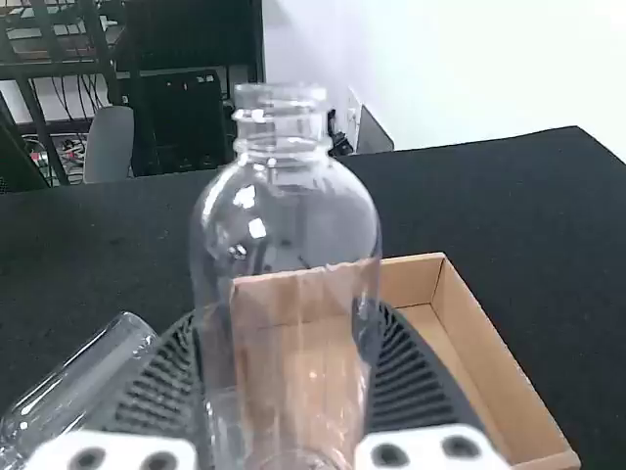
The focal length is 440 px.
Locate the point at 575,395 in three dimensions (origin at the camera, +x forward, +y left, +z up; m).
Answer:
(0.280, -0.168, -0.104)

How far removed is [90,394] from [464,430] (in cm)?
27.6

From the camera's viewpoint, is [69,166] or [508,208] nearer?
[508,208]

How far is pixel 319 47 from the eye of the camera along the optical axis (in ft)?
5.07

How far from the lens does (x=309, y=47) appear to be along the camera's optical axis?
1.62 m

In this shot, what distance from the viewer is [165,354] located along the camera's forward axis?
0.10 meters

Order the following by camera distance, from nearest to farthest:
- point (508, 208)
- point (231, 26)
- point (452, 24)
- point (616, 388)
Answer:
point (616, 388), point (508, 208), point (452, 24), point (231, 26)

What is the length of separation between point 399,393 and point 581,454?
23.1 centimetres

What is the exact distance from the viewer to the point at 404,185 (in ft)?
1.44

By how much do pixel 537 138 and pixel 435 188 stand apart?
15.5cm

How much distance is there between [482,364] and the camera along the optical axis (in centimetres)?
27.2

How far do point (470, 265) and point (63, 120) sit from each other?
1677 mm

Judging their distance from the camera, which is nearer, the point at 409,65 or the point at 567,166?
the point at 567,166

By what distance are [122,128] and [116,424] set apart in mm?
738

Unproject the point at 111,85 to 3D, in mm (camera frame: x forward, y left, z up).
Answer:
(1237, 549, 399)

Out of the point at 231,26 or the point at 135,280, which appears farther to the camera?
the point at 231,26

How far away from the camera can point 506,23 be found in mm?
640

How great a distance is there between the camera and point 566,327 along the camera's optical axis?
12.45 inches

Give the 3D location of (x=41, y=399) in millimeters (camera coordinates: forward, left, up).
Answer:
(283, 170, -109)

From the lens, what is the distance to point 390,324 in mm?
109

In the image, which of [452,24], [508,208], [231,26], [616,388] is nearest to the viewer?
[616,388]

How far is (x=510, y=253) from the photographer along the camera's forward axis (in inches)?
14.60

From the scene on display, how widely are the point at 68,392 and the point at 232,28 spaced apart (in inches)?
59.38
